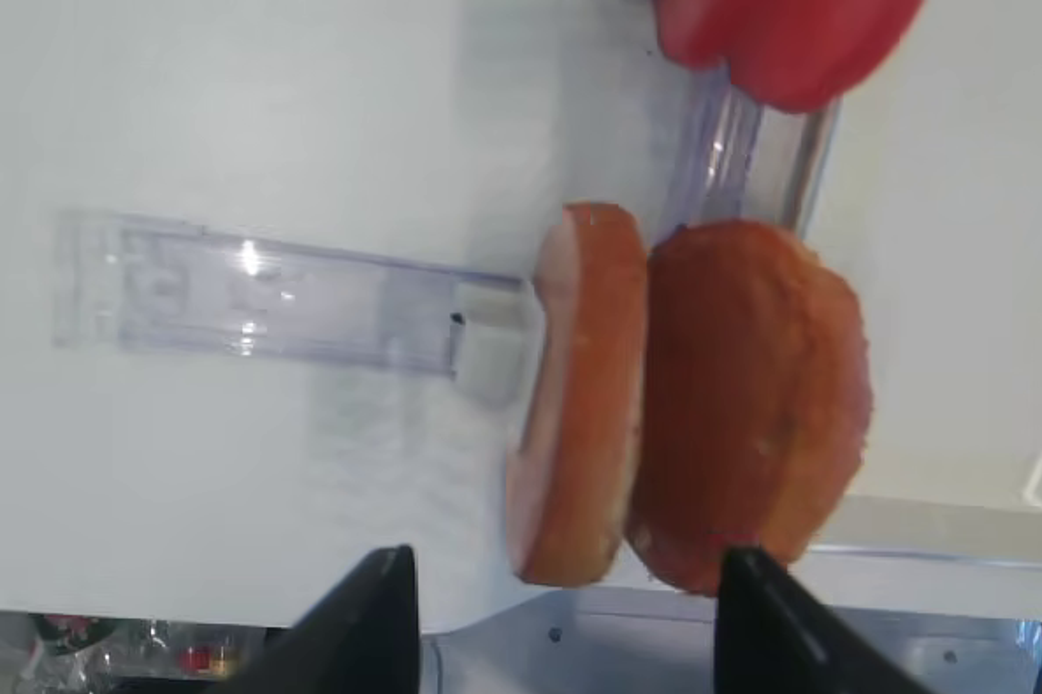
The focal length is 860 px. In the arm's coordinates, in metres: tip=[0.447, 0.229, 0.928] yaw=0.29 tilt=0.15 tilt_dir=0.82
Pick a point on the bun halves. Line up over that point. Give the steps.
Bun halves: at (686, 413)
Spot straight below the gripper: (514, 384)
Offset right in the image: about 0.042 m
Offset up in the image: about -0.008 m
Image right, in the arm's axes = (cos(yaw), sin(yaw)) = (cos(0.29), sin(0.29)) = (0.958, 0.286)
Image up, in the arm's axes = (-sin(yaw), cos(yaw)) = (-0.286, 0.958)
Move = offset right * image right + offset up * image up = 0.042 * (0.958, 0.286) + (-0.008) * (-0.286, 0.958) = (0.043, 0.004) m
Target = tip + move = (0.447, 0.229) + (0.043, 0.004) = (0.490, 0.233) m
Length of the move = sqrt(0.043^2 + 0.004^2) = 0.043 m
Lined up before moving (within 0.02 m)? 0.043 >= 0.02, so no
